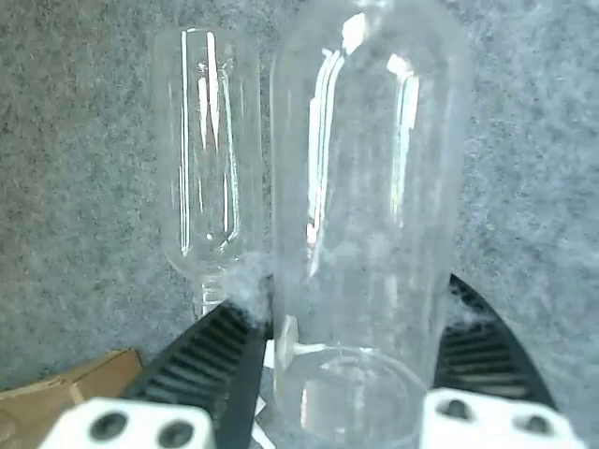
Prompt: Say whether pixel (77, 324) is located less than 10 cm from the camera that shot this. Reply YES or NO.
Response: NO

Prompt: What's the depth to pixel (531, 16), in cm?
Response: 15.0 cm

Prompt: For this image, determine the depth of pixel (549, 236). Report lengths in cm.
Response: 15.8 cm

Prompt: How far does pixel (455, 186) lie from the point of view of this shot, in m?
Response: 0.164 m

